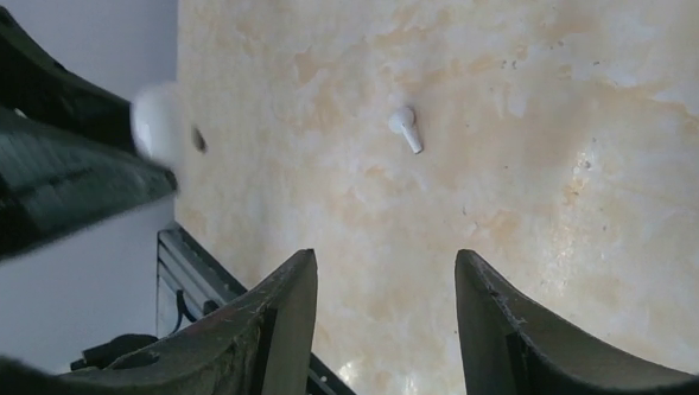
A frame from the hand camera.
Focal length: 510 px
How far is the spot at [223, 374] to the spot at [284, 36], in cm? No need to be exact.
42
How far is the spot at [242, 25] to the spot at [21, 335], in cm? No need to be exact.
55
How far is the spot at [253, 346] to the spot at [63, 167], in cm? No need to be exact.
19
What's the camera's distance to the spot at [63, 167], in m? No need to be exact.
0.23
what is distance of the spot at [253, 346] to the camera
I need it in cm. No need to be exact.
8
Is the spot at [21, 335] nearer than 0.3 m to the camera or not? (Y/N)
N
